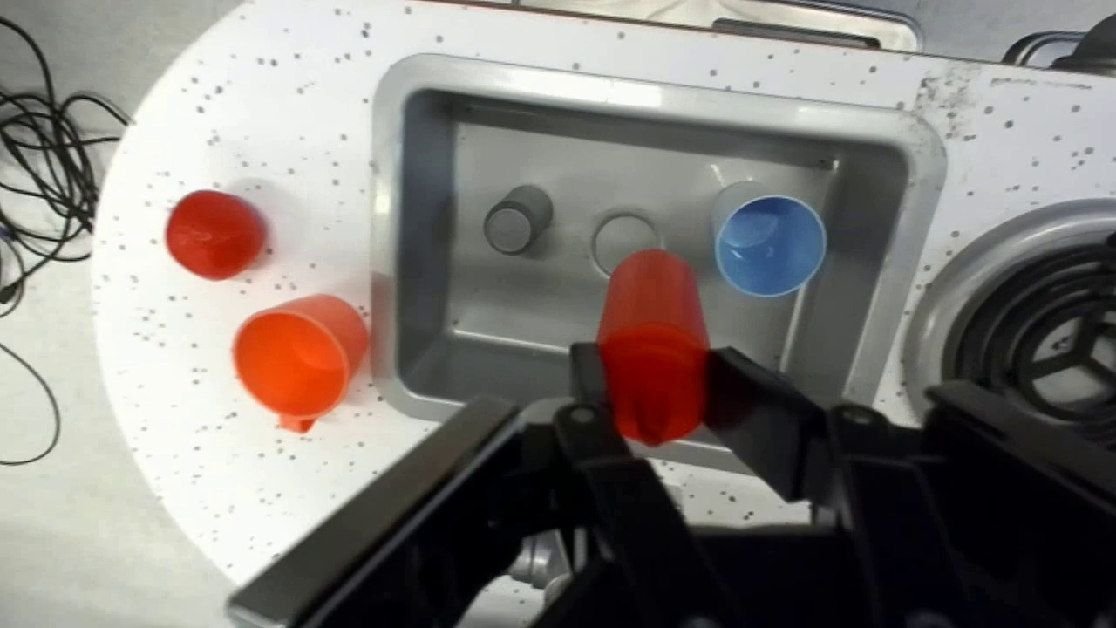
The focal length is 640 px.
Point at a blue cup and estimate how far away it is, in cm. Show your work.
Pixel: (771, 244)
Endpoints: (714, 246), (826, 246)
Size in the image = 826 - 714 = 112 px
Actual size ~ 4.9 cm
Distance from the camera = focal length * actual size / size in the image = 640 * 4.9 / 112 = 28.0 cm
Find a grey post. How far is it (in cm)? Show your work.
Pixel: (521, 217)
Endpoints: (500, 201), (536, 237)
Size in the image = sqrt((536 - 500)**2 + (237 - 201)**2) = 51 px
Actual size ~ 2.5 cm
Distance from the camera = focal length * actual size / size in the image = 640 * 2.5 / 51 = 31.4 cm
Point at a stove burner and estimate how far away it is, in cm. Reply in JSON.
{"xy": [1071, 339], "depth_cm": 27.9}
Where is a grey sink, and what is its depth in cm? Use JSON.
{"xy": [387, 262], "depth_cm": 32.3}
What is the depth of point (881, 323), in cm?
29.6
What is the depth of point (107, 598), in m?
1.335
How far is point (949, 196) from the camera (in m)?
0.276
